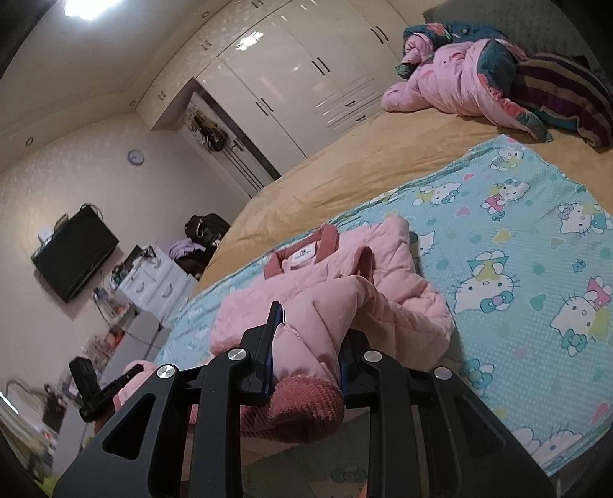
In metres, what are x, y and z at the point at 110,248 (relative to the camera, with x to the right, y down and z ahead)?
(-1.655, -0.031, 1.491)

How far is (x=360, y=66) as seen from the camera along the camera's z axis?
1911 millimetres

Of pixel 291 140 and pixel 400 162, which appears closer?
pixel 400 162

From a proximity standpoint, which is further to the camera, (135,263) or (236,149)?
(236,149)

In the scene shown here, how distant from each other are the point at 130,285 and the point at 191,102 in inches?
102.17

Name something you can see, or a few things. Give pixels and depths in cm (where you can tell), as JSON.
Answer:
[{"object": "wall-mounted television", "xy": [72, 253]}, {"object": "round clock", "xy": [135, 157], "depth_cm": 215.3}, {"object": "jacket", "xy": [345, 298], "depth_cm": 10.5}]

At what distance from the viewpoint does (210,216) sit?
98.89 inches

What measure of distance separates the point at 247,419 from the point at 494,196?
20.32 inches

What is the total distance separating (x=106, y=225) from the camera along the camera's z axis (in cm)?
162.8

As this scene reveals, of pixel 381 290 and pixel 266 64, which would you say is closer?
pixel 381 290

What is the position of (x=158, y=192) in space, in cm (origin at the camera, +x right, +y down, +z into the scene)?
(-173.0, -69.3, 232.2)

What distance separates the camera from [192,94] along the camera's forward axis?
2450 millimetres

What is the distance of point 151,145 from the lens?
2443 mm

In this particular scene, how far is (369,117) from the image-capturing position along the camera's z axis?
2266 millimetres

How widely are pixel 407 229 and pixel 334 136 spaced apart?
7.976 feet

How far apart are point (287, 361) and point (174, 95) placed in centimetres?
339.9

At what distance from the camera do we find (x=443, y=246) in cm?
37.2

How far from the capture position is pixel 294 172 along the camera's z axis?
167.7cm
